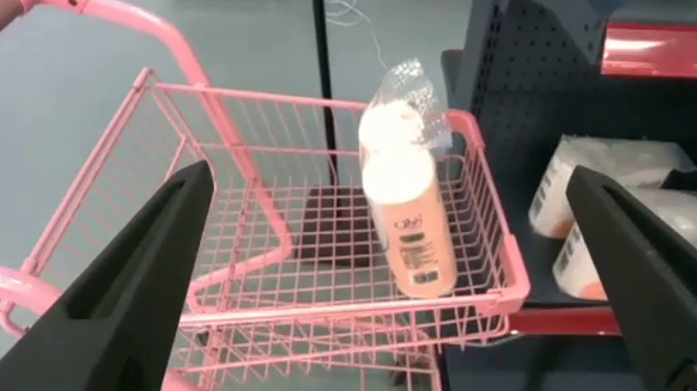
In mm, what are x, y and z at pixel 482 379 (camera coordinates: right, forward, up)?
(286, 975, -393)

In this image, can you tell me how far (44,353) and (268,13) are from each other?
94.11 inches

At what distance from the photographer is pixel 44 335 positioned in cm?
7.5

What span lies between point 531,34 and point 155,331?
2.297ft

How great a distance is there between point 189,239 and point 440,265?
0.421 metres

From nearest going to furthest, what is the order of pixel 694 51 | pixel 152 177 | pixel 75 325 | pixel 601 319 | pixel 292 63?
pixel 75 325, pixel 694 51, pixel 601 319, pixel 152 177, pixel 292 63

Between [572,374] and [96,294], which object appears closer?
[96,294]

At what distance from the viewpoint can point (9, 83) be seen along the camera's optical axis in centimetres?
183.6

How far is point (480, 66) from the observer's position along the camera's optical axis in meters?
0.708

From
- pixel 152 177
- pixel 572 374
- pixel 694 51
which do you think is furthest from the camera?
pixel 152 177

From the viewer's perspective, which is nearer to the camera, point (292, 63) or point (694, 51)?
point (694, 51)

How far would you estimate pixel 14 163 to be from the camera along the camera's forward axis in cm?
154.4

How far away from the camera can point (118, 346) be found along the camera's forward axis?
0.250 feet

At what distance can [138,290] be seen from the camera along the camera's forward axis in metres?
0.084

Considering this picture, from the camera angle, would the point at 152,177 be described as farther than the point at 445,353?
Yes

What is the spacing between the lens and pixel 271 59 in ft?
6.518

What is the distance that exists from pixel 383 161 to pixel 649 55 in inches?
9.51

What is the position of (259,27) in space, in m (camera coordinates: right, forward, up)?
(-0.412, 2.172, 0.784)

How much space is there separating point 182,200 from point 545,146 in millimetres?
794

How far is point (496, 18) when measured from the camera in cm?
65.4

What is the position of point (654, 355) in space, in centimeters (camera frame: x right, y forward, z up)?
(6.1, 8.9, -3.2)

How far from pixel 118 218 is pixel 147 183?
0.147 m

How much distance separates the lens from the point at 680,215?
56.0cm
